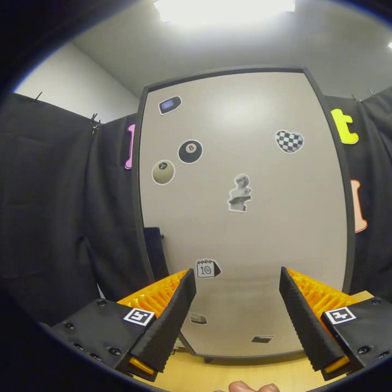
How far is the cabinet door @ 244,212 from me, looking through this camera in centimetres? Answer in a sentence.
From the lens, the cabinet door @ 244,212 is about 26.7 cm away.
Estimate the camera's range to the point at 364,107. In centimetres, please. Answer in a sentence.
The distance between the camera and the point at 364,107 comes out to 52.3 cm.
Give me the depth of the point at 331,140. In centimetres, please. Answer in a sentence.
Judging by eye, the point at 331,140 is 23.1 cm from the camera.
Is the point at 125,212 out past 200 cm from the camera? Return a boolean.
false
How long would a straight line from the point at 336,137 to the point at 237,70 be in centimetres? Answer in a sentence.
The actual distance between the point at 336,137 and the point at 237,70 is close to 27.2 cm.
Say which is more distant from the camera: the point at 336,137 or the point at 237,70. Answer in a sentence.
As for the point at 336,137 and the point at 237,70, the farther away is the point at 237,70.
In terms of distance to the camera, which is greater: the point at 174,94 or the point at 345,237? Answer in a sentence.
From the camera's viewpoint, the farther of the point at 174,94 and the point at 345,237 is the point at 174,94.
